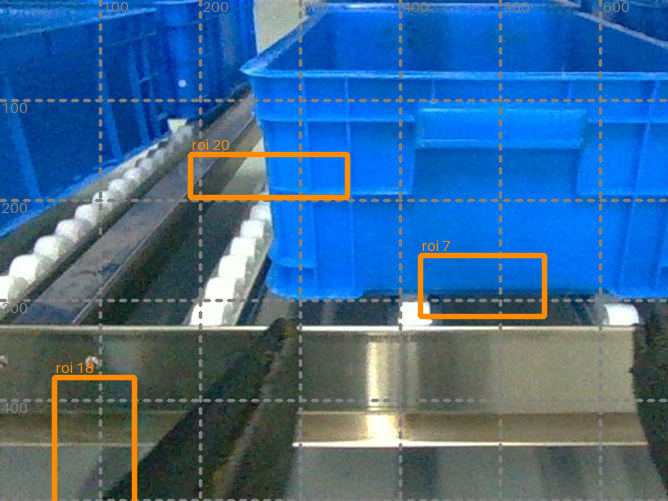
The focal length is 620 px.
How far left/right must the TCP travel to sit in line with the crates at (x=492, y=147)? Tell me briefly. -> 3.6cm right.
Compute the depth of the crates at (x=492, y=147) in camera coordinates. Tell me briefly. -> Roughly 37.9cm.
